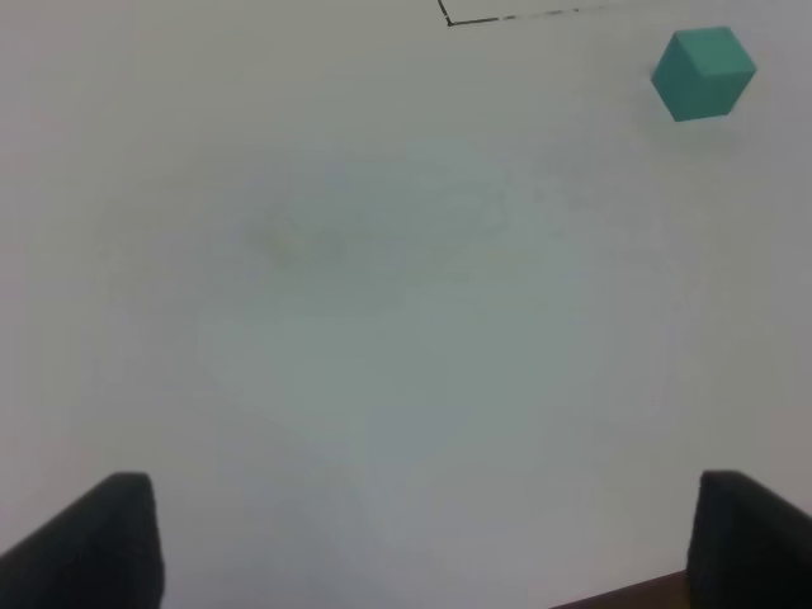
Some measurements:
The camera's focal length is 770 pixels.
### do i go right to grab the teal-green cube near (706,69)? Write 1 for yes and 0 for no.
1

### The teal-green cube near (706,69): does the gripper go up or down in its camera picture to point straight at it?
up

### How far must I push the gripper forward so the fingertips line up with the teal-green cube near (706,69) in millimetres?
about 382 millimeters

